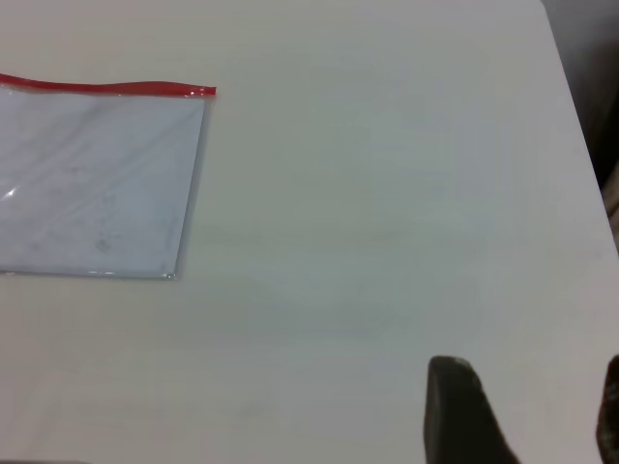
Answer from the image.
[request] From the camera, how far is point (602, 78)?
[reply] 1042 millimetres
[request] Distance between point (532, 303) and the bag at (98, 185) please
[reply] 413 millimetres
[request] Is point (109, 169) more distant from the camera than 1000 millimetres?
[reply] nope
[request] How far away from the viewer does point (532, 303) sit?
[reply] 504 millimetres
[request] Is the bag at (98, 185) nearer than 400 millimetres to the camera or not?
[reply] nope
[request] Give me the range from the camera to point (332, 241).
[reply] 538 millimetres
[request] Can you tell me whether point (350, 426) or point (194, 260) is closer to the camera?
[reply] point (350, 426)
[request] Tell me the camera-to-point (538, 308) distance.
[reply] 501 millimetres
